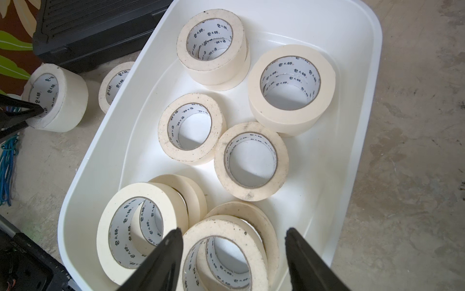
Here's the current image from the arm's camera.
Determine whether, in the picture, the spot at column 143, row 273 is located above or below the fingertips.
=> below
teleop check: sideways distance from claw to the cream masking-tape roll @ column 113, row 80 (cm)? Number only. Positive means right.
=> -24.9
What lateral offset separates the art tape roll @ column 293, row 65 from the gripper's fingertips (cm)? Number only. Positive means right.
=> 9.2
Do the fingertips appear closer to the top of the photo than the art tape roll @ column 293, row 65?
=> no
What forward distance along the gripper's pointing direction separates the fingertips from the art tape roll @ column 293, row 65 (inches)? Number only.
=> 8.3
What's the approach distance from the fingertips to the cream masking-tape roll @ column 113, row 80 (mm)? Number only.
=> 297
